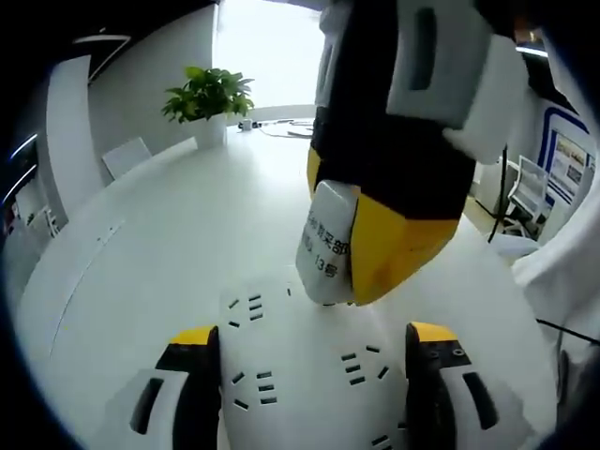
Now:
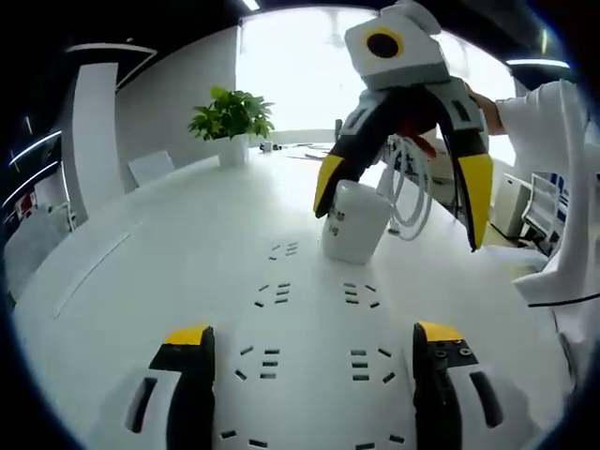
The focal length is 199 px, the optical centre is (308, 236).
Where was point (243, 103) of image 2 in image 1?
[220, 81]
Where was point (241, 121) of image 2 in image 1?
[218, 100]
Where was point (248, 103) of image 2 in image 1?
[226, 81]
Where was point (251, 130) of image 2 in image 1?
[229, 109]
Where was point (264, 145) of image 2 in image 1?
[243, 124]
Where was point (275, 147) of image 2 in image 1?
[254, 125]
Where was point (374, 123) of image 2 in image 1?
moved
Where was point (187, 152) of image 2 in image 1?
[164, 136]
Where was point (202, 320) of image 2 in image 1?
hidden
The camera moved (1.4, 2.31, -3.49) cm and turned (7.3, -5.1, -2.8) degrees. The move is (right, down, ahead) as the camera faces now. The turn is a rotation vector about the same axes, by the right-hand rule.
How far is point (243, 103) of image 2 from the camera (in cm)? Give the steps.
Same point in image 1: (220, 81)
Lens distortion: too large to triangulate
Depth by eye ≈ 63.1 cm
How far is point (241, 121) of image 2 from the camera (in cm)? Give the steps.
Same point in image 1: (218, 100)
Lens distortion: too large to triangulate
Depth by eye ≈ 63.6 cm
